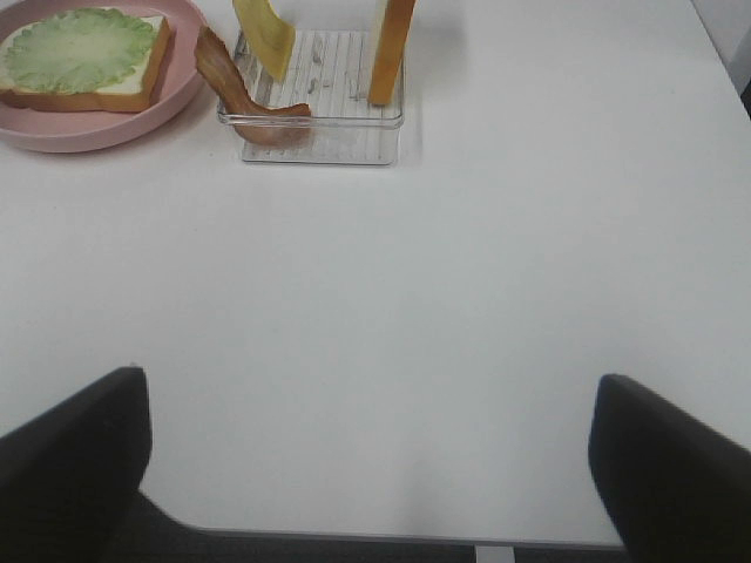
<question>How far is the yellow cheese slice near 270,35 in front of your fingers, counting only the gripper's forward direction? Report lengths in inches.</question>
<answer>Around 17.1 inches</answer>
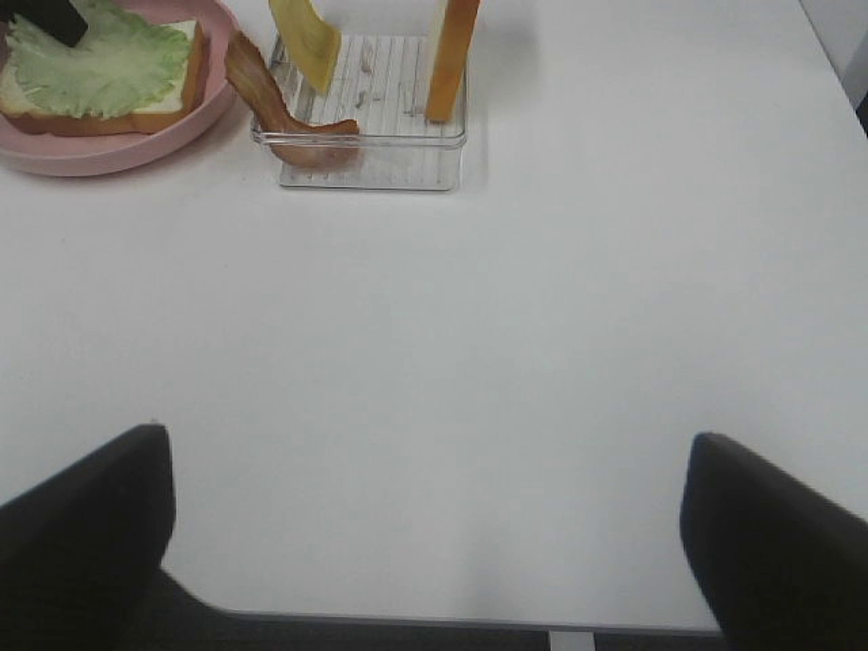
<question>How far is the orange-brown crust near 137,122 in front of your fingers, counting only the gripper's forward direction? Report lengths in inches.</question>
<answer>Around 15.0 inches</answer>
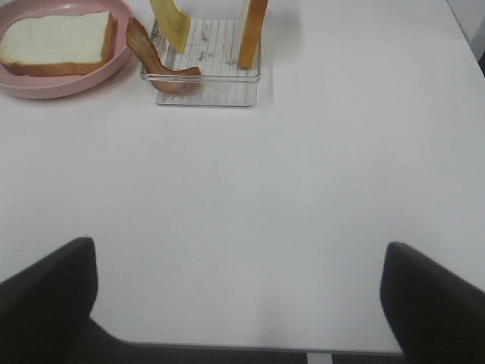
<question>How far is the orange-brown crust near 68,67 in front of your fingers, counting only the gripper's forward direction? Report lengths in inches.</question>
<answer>Around 15.0 inches</answer>
